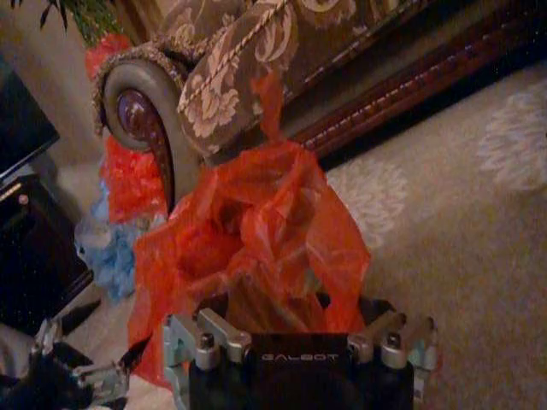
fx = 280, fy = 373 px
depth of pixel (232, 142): 0.905 metres
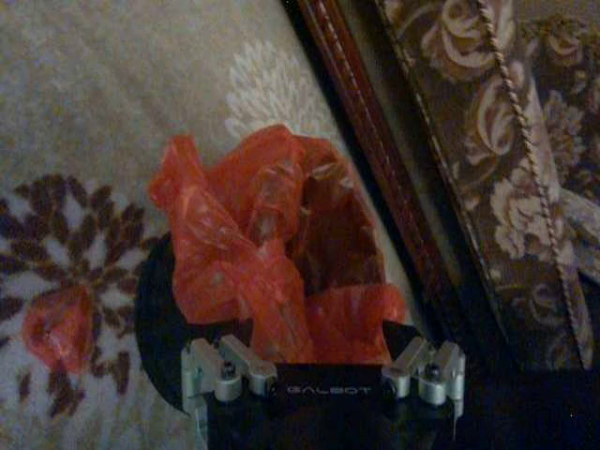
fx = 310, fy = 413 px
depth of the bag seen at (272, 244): 0.271 metres
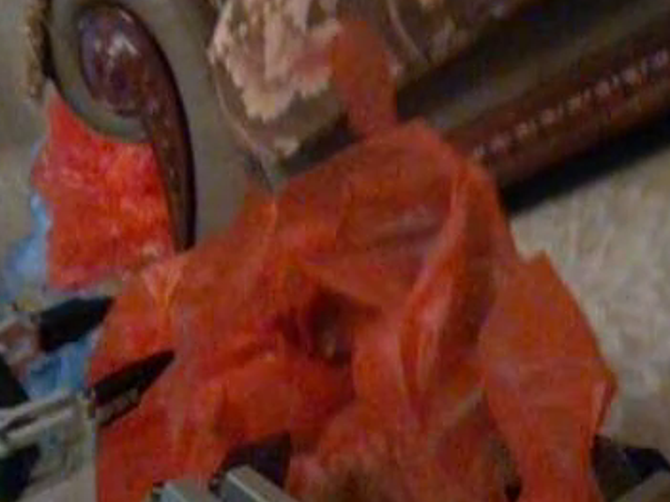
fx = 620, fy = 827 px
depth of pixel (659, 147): 0.900 metres
